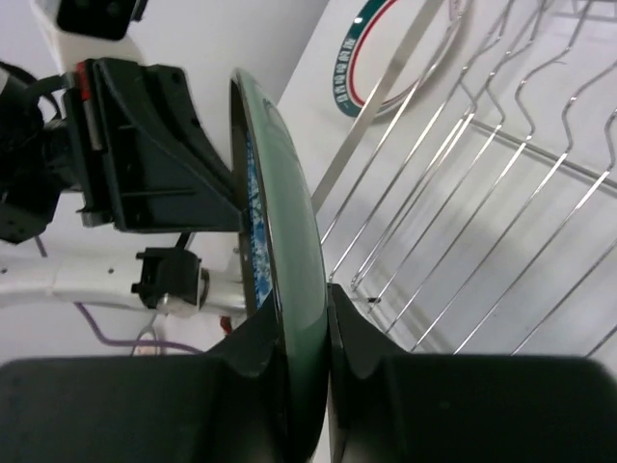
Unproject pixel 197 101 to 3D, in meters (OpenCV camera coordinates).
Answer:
(-0.238, -0.270, 0.759)

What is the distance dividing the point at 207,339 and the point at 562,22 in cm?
64.3

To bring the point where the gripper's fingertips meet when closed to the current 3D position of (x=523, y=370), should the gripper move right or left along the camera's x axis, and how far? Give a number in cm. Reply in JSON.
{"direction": "right", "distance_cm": 2.1}

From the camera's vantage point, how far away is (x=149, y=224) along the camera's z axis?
0.753ft

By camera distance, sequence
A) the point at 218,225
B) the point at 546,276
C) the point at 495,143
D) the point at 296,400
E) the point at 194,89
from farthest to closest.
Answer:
the point at 194,89 → the point at 495,143 → the point at 546,276 → the point at 218,225 → the point at 296,400

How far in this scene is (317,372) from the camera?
91 mm

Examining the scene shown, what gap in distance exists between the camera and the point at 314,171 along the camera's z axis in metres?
0.541

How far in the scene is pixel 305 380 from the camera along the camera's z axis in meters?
0.087

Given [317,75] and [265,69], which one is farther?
[265,69]

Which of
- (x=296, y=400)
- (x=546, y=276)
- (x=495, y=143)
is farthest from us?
(x=495, y=143)

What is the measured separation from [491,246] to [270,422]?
29.0 cm

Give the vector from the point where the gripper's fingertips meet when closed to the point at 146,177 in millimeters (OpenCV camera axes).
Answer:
(-97, -56, 73)

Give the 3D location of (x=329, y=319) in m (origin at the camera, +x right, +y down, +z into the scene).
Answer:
(0.004, 0.022, 0.101)

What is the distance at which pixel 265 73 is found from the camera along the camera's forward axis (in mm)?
779

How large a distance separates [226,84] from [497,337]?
2.265ft

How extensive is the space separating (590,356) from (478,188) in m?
0.154

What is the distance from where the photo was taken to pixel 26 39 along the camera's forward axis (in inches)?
22.88

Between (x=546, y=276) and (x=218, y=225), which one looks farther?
(x=546, y=276)

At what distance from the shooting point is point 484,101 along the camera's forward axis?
348 mm

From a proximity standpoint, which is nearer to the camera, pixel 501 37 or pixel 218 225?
pixel 218 225

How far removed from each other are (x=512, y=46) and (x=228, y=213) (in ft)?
0.995

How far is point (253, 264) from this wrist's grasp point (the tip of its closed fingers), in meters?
0.074

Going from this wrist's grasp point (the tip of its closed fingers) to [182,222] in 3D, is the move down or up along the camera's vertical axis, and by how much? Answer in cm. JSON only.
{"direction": "up", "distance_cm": 3.0}

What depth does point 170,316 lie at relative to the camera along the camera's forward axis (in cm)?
85.4

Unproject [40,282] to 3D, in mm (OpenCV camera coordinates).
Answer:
(-335, 56, 458)

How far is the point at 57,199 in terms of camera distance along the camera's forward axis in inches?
11.81
